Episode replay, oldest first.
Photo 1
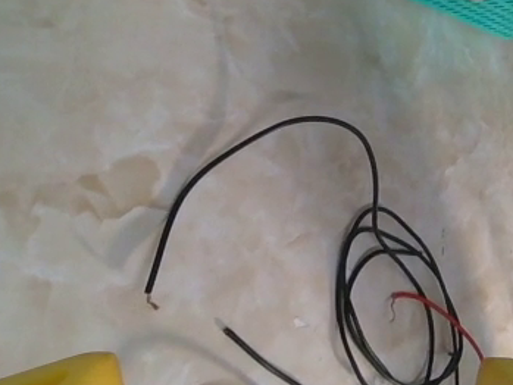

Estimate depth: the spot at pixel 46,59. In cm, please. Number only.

24.5

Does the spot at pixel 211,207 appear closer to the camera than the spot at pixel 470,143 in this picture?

Yes.

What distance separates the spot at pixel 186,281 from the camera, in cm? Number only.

28.0

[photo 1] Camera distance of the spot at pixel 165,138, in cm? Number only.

28.0

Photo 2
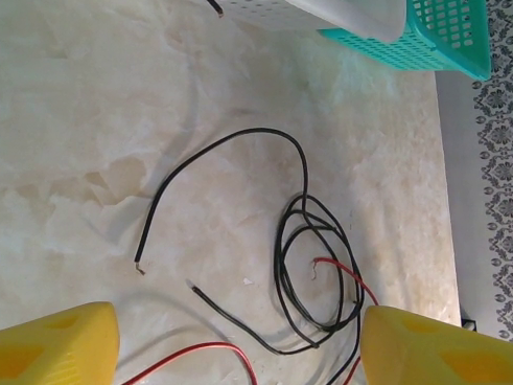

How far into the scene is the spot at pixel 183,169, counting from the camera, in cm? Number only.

27.6

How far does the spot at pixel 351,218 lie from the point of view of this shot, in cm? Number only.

44.1

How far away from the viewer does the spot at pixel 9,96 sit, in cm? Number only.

19.5

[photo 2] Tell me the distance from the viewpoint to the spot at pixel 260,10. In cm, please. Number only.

28.2

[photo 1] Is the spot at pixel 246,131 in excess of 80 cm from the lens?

No.

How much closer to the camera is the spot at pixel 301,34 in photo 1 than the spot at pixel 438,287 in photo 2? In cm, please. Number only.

26.5

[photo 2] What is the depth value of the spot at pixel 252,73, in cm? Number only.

33.4

